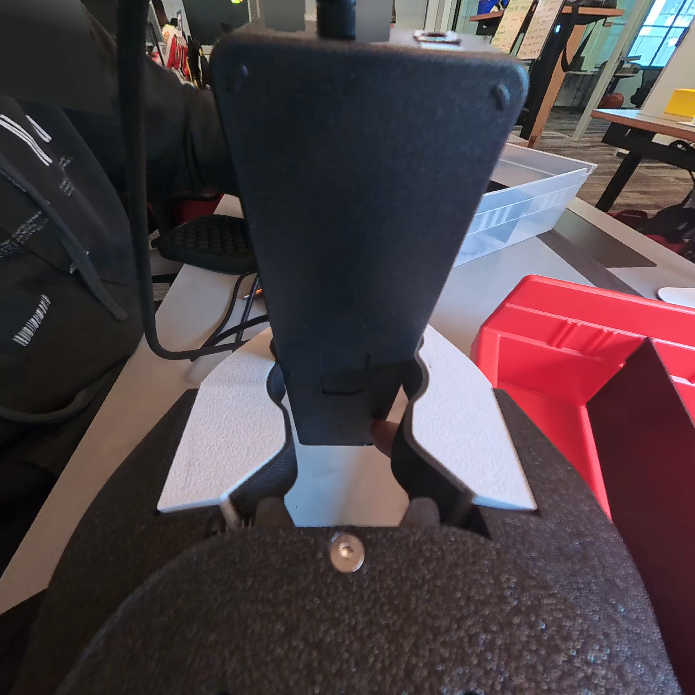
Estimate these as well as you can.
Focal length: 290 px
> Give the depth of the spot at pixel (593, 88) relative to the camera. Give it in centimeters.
455.1 cm
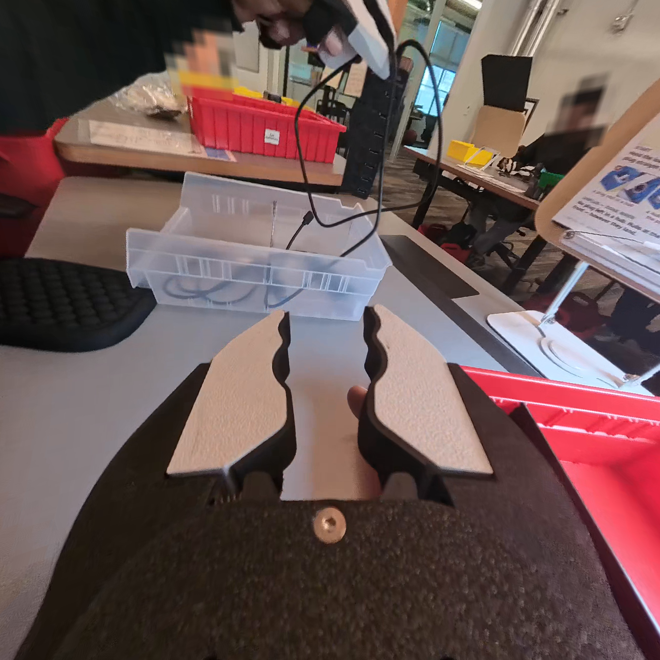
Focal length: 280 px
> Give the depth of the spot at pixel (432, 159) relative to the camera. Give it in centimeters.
189.9 cm
